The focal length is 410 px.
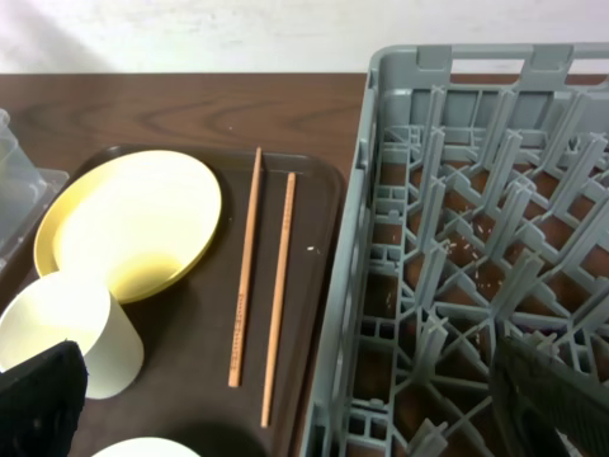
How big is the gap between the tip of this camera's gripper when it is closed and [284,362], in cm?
22.3

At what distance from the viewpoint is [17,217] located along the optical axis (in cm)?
41.4

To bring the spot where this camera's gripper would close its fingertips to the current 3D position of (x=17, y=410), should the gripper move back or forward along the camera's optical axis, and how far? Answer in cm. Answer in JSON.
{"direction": "back", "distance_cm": 2.5}

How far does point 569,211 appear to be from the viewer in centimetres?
36.4

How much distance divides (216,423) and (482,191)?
29.7cm

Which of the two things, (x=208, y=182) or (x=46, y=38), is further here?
(x=46, y=38)

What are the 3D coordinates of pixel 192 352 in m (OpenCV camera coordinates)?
(-0.089, 0.098, 0.320)

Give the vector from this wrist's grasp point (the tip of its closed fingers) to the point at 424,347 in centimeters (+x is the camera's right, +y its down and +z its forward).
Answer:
(7.3, 3.3, 14.2)

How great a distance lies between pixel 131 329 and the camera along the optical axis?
0.301 m

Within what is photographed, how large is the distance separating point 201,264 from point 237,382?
0.379 ft

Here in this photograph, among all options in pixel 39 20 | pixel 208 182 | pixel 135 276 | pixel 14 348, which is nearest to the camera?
pixel 14 348

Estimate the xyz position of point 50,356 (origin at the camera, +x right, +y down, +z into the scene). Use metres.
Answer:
(-0.052, 0.026, 0.081)

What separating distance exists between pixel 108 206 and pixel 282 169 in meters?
0.188

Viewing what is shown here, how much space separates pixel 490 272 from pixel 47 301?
33.0 cm

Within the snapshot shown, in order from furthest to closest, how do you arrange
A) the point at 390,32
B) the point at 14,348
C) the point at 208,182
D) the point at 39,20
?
1. the point at 39,20
2. the point at 390,32
3. the point at 208,182
4. the point at 14,348

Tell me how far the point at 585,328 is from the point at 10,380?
331mm

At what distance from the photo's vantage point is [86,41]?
564 millimetres

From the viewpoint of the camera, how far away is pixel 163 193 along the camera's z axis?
425 millimetres

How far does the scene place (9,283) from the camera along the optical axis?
374mm

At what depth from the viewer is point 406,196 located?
377 millimetres

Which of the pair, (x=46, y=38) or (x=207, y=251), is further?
(x=46, y=38)

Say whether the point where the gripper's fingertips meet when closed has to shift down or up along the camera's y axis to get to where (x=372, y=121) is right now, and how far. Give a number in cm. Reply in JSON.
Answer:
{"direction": "up", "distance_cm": 11.9}

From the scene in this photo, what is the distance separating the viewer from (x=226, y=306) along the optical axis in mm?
341

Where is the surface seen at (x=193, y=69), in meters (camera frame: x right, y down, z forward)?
(-0.157, -0.226, 0.572)

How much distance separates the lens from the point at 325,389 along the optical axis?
7.98 inches

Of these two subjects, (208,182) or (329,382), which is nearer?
(329,382)

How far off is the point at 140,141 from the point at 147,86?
0.119 metres
